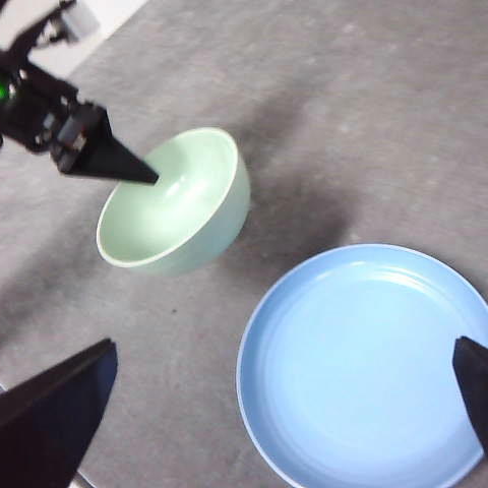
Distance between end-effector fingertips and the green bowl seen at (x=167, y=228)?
309 mm

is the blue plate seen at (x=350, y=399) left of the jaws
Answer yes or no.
no

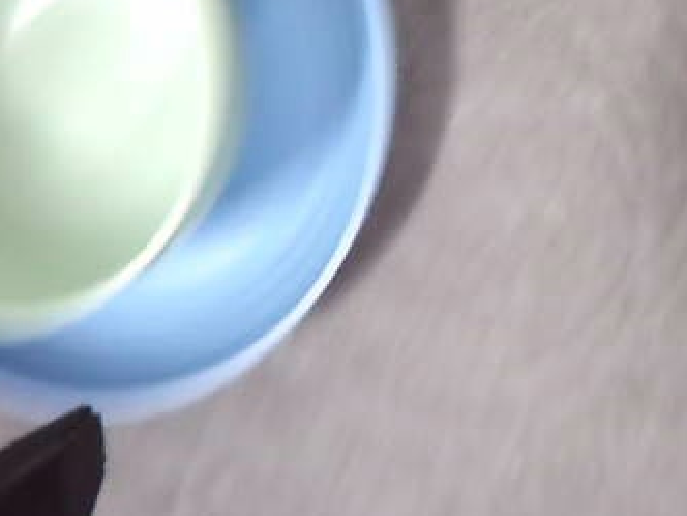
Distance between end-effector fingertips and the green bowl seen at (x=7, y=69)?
230 mm

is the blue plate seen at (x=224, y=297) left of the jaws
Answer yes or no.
yes

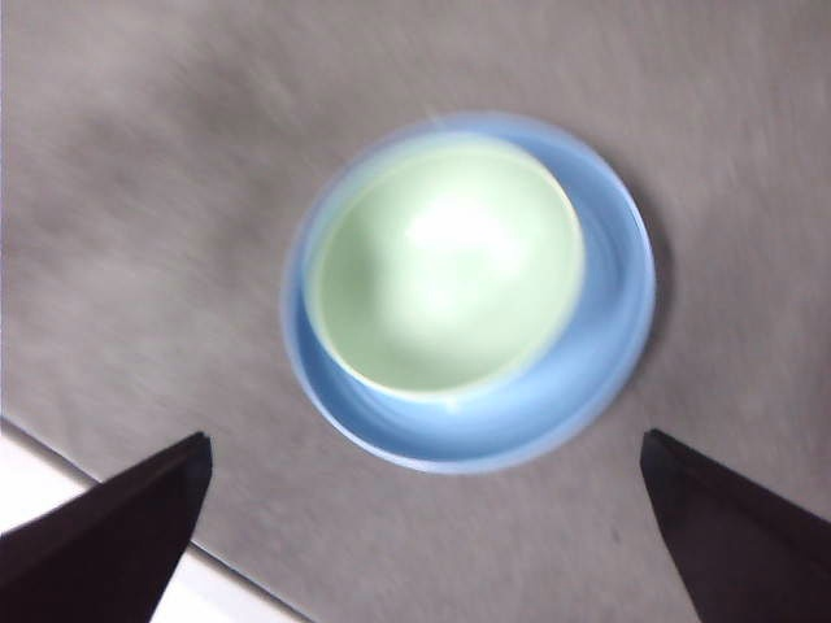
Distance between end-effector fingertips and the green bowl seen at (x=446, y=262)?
228 mm

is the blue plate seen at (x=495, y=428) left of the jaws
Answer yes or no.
no

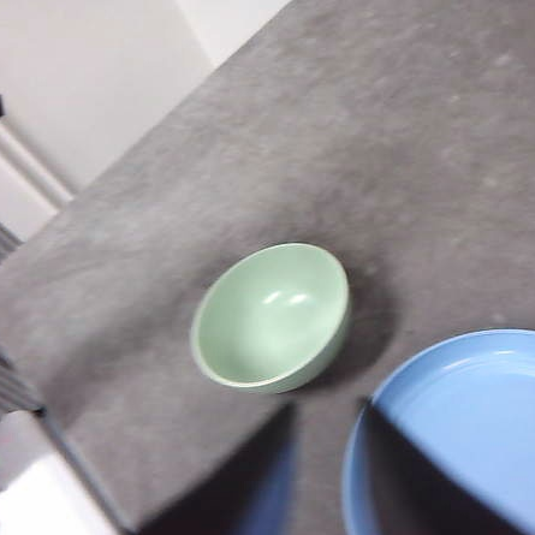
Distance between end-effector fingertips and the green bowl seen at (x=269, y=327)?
368 mm

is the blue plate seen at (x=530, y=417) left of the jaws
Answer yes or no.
no

